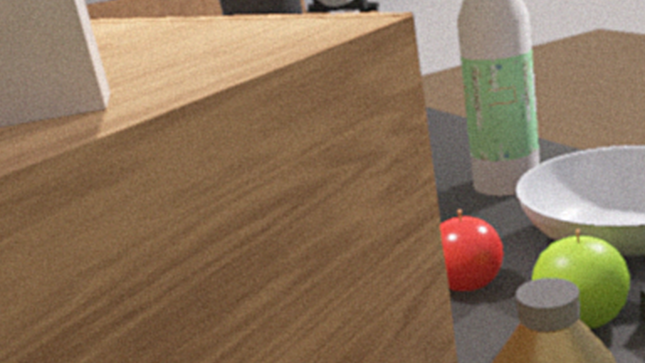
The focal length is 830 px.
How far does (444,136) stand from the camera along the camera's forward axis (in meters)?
1.129

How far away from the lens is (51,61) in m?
0.316

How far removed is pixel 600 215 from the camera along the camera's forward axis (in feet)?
2.582

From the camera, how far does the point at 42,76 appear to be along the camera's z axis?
0.317m

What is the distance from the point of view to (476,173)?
0.911m

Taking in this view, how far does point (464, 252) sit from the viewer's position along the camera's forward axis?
66.9 cm

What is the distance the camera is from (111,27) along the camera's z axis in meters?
0.541

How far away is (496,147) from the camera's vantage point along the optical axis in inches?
34.51
